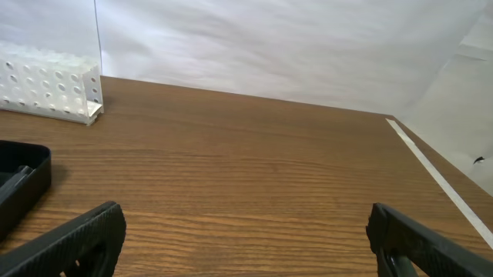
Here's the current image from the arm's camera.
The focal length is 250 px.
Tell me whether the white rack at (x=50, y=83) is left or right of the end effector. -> Going by the photo, left.
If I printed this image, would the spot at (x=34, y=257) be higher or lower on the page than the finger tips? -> The spot at (x=34, y=257) is lower in the image.
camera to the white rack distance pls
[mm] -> It's roughly 370mm from the lens.
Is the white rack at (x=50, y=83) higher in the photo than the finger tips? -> Yes.
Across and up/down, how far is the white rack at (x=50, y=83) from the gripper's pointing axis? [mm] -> Move 294mm to the left and 27mm down.
